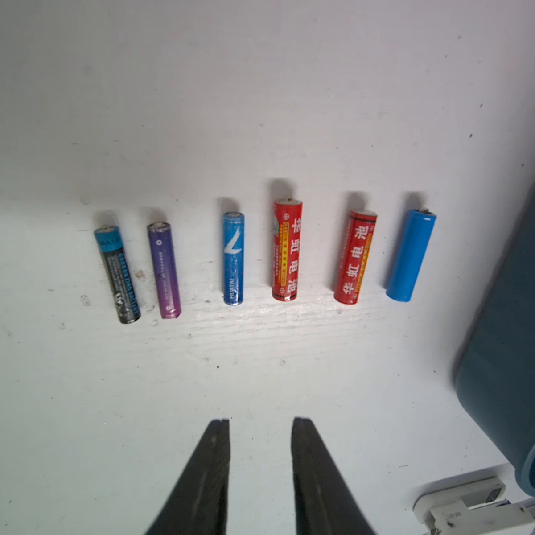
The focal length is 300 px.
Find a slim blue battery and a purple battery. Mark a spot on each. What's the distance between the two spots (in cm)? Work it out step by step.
Slim blue battery: pixel (109, 238), depth ≈ 12.6 cm
Purple battery: pixel (159, 229), depth ≈ 12.8 cm
Difference across the image ≈ 2.1 cm
Depth difference = 12.8 - 12.6 = 0.2 cm
Straight-line distance = √(difference across the image² + depth difference²) = √(2.1² + 0.2²) = 2.1 cm
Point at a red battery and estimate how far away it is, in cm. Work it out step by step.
Location: (361, 220)
Edge pixels: (344, 303), (364, 210)
Size in the image = √((364 - 344)² + (303 - 210)²) = 95 px
True size ≈ 4.8 cm
Depth = focal length · true size / size in the image = 300 · 4.8 / 95 = 15.2 cm
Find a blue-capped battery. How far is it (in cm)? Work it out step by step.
Location: (421, 218)
Edge pixels: (395, 299), (424, 209)
Size in the image = √((424 - 395)² + (299 - 209)²) = 95 px
True size ≈ 4.9 cm
Depth = focal length · true size / size in the image = 300 · 4.9 / 95 = 15.5 cm
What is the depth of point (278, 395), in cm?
19.3
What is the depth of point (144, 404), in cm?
17.1
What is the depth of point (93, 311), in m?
0.144
